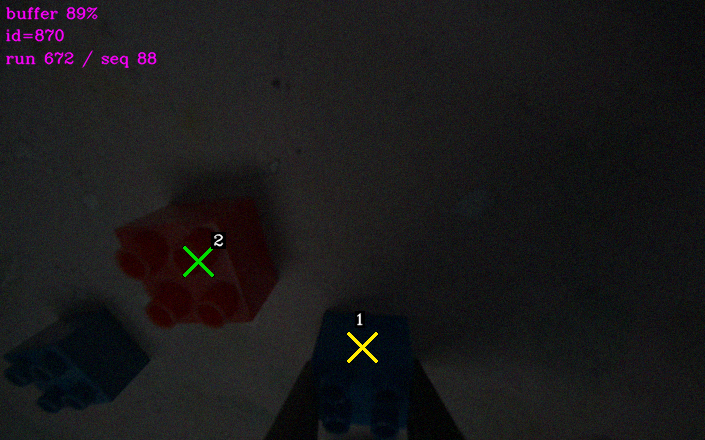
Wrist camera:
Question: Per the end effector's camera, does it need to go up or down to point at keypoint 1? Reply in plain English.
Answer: Up, as the camera sees it.

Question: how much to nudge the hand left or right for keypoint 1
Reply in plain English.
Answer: It comes to 0.2cm to the right.

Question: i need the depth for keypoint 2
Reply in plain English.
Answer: Its depth is about 6.9cm.

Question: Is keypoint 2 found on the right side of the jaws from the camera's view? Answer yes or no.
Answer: no

